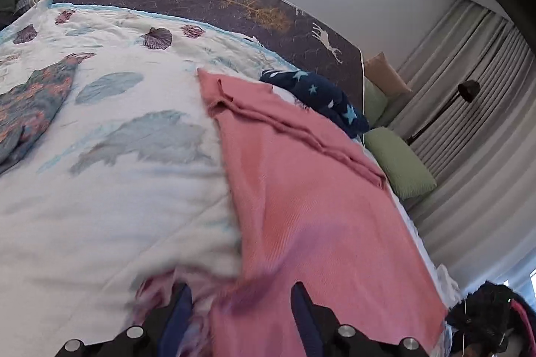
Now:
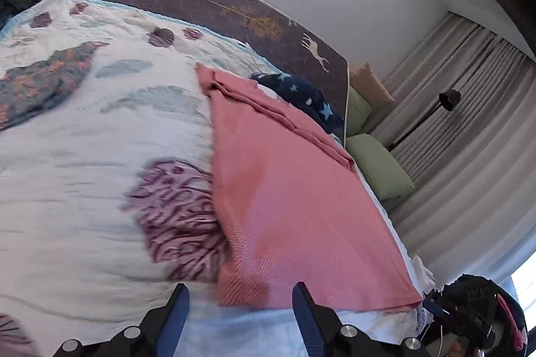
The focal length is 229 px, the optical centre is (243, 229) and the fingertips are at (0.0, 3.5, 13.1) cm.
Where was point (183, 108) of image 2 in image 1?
[181, 151]
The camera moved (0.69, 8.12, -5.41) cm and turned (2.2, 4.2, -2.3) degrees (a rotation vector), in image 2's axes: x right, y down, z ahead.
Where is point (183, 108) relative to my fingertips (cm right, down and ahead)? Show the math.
In image 1: (181, 151)
Lens distortion: too large to triangulate
Depth ≈ 24.1 cm
Right of the camera ≈ -7.2 cm
Down from the camera ≈ -14.6 cm
From the fingertips = (right, down, depth) - fingertips = (-7.2, -14.6, 24.1) - (0.0, 3.5, 13.1) = (-7.2, -18.1, 11.0) cm
Between the fingers? no
